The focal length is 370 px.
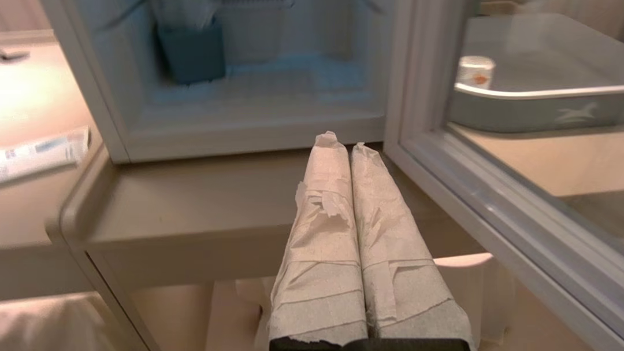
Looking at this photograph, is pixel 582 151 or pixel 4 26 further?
pixel 4 26

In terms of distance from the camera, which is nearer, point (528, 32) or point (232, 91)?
point (232, 91)

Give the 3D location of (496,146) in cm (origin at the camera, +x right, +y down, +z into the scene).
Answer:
(24.7, -3.9, 50.1)

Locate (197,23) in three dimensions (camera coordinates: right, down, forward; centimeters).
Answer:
(-15.7, -20.7, 51.8)

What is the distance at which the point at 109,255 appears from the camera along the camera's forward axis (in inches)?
16.52

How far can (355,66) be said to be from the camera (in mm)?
578

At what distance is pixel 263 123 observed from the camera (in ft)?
1.532

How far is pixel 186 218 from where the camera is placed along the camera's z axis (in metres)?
0.416

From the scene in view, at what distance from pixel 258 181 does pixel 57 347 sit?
548mm

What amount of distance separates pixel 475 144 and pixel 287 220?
209 millimetres

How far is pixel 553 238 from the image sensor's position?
0.279 metres

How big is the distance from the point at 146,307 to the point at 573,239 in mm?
526

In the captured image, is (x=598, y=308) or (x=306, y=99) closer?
(x=598, y=308)

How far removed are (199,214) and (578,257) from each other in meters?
0.354

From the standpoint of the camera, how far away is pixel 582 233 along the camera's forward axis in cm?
28.0

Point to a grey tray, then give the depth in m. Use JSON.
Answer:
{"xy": [557, 103], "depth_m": 0.498}

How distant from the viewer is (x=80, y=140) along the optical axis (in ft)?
1.763

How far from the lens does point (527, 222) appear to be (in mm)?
297
